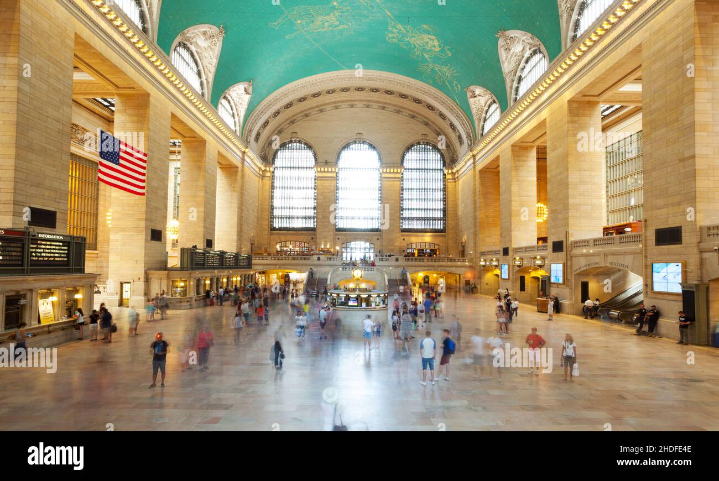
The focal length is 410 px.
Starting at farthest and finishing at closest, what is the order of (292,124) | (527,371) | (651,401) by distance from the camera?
(292,124), (527,371), (651,401)

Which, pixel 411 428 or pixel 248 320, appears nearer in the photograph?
pixel 411 428

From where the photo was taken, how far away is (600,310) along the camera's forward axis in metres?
19.0

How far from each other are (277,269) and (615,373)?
29.9m

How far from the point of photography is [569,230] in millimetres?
20422

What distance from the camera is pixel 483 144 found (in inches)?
1319

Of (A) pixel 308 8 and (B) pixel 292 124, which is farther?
(B) pixel 292 124

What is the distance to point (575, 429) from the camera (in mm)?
5746

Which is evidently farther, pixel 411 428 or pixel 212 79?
pixel 212 79

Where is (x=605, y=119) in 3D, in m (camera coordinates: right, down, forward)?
(17.36, -8.53, 28.94)

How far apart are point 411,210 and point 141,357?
37785 mm

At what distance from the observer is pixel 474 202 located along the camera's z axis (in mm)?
37188

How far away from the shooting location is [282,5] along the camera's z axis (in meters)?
24.8

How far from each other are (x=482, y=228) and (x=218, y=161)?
905 inches

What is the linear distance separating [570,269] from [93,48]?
22843 mm

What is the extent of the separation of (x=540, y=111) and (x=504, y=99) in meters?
5.54

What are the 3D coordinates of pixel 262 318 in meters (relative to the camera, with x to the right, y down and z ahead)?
(-3.65, 2.94, 15.50)

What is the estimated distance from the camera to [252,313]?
17.1 m

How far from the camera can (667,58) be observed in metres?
13.9

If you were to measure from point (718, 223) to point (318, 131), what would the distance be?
1463 inches

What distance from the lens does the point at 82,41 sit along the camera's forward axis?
15.0 metres

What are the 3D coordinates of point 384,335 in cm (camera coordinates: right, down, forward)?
(83, 315, 1353)
